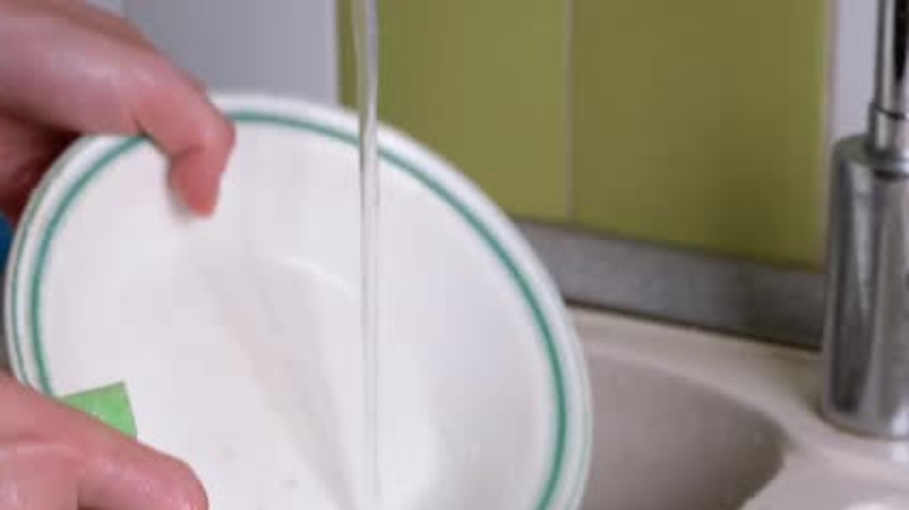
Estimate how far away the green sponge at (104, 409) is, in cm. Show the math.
Endpoints: (62, 396), (137, 434)
Actual span ≈ 2.8 cm
Span in the image = √((137 - 62)² + (434 - 396)²) = 84 px
Focal length ≈ 1790 px
Distance from the camera = focal length × actual span / span in the image = 1790 × 2.8 / 84 = 59.7 cm
